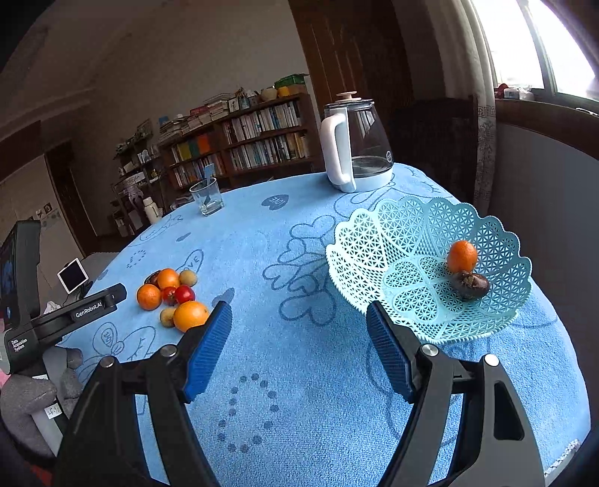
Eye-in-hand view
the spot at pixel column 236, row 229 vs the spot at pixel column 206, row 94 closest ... The spot at pixel column 236, row 229.
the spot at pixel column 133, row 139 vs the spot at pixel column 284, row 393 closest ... The spot at pixel column 284, row 393.
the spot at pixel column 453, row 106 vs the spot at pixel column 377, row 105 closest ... The spot at pixel column 453, row 106.
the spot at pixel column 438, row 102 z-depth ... 0.841 meters.
